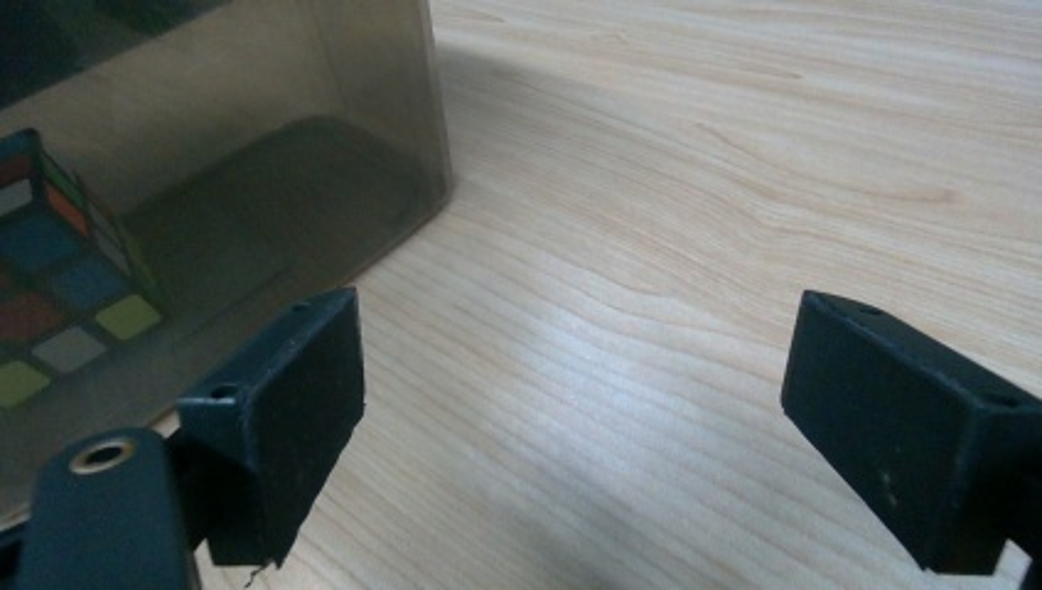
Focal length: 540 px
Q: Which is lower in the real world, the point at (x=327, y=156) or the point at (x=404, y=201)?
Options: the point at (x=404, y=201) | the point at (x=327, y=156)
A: the point at (x=404, y=201)
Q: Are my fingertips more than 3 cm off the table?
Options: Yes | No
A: Yes
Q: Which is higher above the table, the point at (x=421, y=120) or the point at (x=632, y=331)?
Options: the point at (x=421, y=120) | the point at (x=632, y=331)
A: the point at (x=421, y=120)
